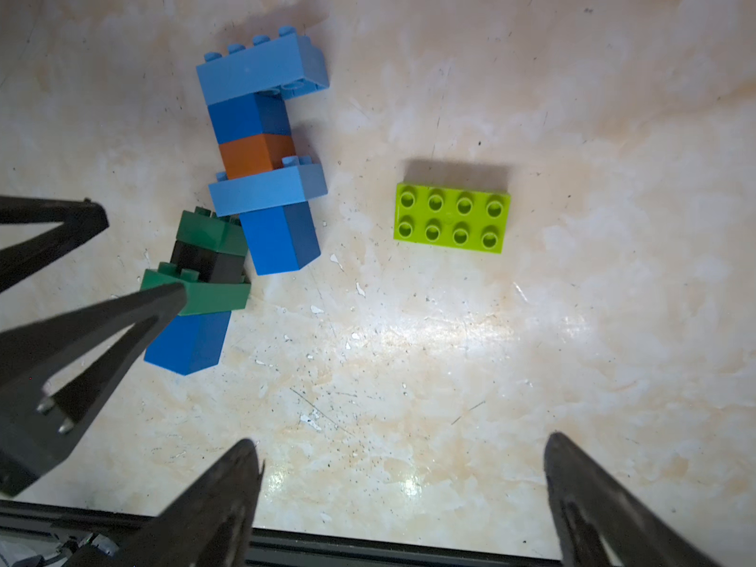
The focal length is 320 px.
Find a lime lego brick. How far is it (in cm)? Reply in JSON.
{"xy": [440, 215], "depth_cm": 18.4}
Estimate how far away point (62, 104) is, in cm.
23.9
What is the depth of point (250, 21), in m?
0.193
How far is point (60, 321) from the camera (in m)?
0.118
